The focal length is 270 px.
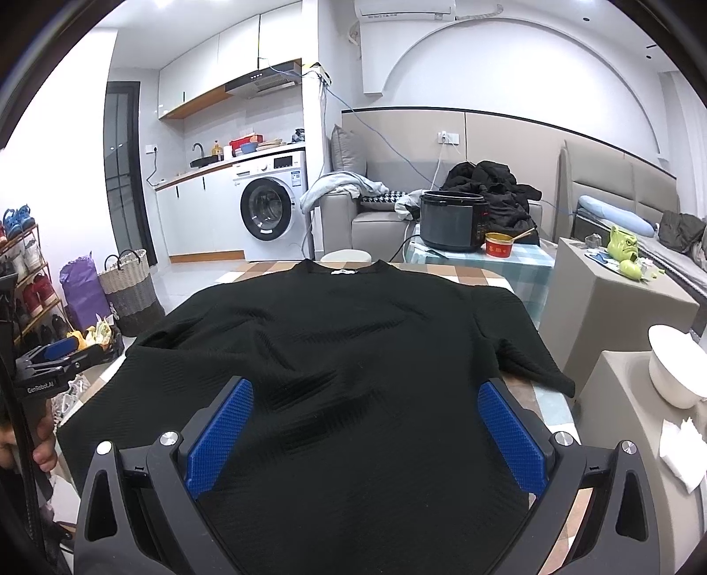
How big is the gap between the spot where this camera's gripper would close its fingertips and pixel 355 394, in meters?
0.190

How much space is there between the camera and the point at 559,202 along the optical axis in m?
2.084

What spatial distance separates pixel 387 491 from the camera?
198 millimetres

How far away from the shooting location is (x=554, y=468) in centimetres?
5.3

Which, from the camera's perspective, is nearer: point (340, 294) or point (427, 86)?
point (340, 294)

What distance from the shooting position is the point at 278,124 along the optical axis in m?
2.358

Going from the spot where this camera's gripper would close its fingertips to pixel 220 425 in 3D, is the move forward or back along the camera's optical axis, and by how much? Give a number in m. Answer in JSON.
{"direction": "back", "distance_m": 0.047}

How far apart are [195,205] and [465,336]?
9.751 ft

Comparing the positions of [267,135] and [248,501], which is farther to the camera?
[267,135]

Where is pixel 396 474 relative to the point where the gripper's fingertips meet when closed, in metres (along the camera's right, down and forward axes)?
(0.028, 0.120, 0.085)

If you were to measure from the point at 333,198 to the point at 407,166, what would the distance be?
954 mm

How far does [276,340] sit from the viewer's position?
1.340ft

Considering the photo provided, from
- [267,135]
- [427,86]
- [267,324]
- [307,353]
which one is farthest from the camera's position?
[267,135]

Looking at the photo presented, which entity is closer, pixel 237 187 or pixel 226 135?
pixel 237 187

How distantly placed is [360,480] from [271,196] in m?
2.334

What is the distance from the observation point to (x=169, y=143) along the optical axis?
2.244 metres

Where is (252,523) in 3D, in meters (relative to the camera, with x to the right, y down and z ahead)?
(-0.098, 0.191, 0.164)

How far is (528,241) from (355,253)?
3.534 feet

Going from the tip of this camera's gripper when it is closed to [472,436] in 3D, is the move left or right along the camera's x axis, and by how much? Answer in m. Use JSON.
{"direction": "right", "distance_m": 0.111}

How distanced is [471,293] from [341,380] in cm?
32.7

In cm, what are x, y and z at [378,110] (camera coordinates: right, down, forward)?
(13.9, -191.3, 215.2)

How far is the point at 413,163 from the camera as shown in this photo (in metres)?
2.239

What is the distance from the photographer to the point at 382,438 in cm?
25.3

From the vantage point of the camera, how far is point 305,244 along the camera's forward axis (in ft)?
7.327

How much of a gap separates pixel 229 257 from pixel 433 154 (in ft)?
7.519

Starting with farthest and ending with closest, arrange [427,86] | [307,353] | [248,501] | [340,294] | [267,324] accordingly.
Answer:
[427,86], [340,294], [267,324], [307,353], [248,501]

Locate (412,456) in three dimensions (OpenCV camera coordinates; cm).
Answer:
(4.6, 14.6, 23.1)
